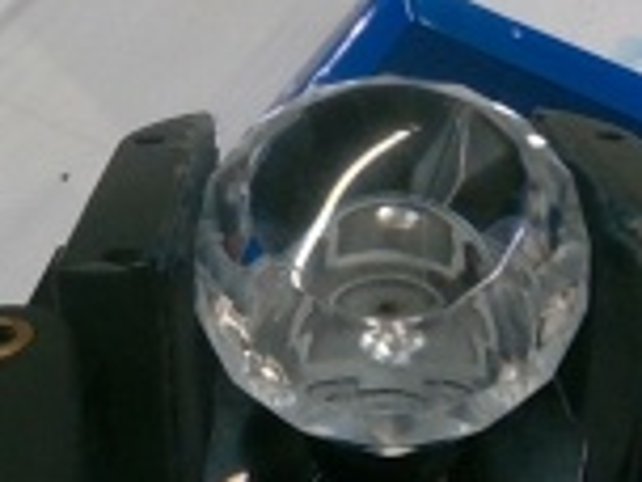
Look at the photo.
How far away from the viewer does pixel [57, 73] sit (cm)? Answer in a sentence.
The photo places pixel [57, 73] at a depth of 19.2 centimetres.
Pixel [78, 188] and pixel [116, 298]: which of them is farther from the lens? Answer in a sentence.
Given pixel [78, 188] and pixel [116, 298], the farther one from the lens is pixel [78, 188].
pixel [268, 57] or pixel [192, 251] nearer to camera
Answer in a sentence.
Measured from the camera, the closer of pixel [268, 57] and pixel [192, 251] is pixel [192, 251].
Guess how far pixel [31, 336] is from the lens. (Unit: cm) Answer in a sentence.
From the lens, pixel [31, 336] is about 7.7 centimetres away.
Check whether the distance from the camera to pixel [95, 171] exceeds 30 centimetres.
No
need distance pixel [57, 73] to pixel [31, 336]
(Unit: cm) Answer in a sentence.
The straight-line distance between pixel [57, 73] and pixel [31, 336] is 12.7 centimetres.
